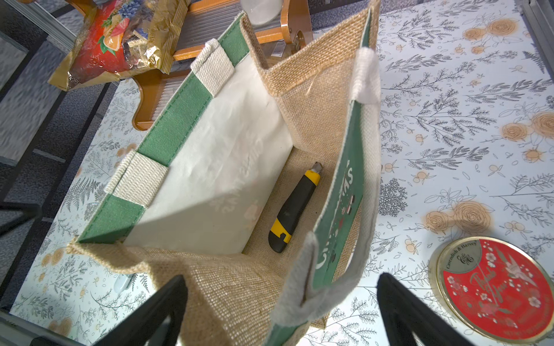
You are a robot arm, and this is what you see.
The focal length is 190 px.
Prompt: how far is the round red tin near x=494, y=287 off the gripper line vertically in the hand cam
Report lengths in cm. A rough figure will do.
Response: down by 11cm

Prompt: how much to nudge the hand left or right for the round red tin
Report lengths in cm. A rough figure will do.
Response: right by 24cm

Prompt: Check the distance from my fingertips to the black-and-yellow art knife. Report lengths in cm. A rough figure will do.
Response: 25cm

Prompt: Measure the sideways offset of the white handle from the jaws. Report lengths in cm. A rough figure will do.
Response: right by 1cm

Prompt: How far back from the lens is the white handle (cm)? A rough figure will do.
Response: 9cm

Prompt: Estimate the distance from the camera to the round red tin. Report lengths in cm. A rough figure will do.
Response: 21cm

